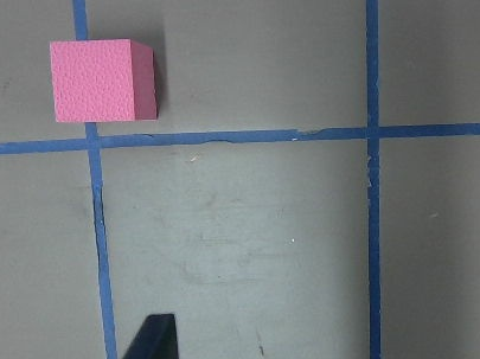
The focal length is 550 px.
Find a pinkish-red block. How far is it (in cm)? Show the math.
Position in the image: (102, 77)
Opposite edges: (52, 82), (153, 79)
Size in pixels = √((153 - 52)² + (82 - 79)²) = 101 px
True size ≈ 7.5 cm
Depth = focal length × true size / size in pixels = 550 × 7.5 / 101 = 40.8 cm
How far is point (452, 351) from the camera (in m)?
0.50
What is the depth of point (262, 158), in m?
0.48
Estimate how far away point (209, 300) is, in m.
0.50
